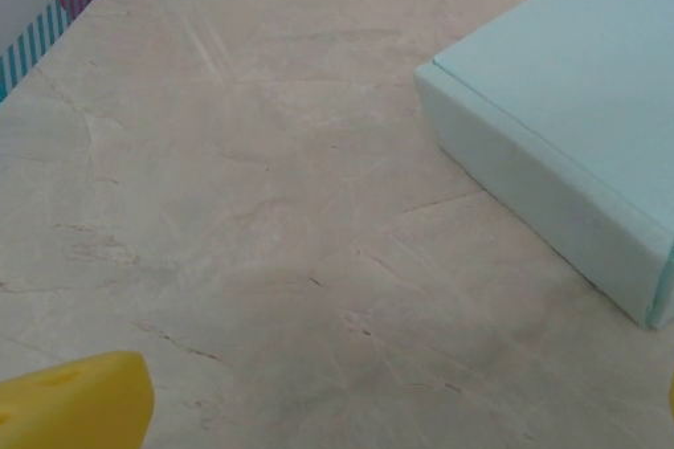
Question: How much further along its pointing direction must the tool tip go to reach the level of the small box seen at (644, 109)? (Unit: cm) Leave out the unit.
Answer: 7.2

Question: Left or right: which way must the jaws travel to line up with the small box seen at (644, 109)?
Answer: right

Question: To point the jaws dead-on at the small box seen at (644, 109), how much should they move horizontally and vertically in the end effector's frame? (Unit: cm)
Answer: 6.6 to the right, 2.7 up

